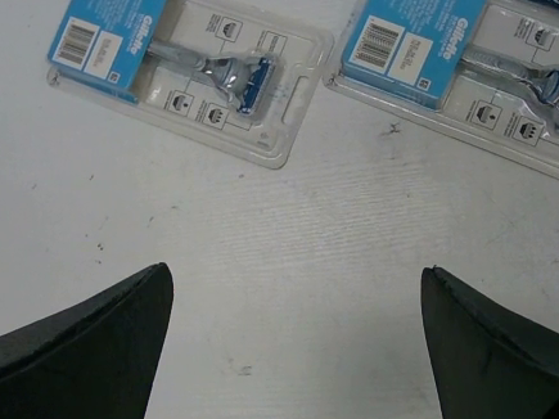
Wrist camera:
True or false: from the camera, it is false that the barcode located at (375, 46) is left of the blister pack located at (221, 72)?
True

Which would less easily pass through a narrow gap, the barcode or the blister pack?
The blister pack

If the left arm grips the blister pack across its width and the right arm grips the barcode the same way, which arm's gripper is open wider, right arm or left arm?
Left arm

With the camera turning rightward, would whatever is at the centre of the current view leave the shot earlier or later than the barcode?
Earlier

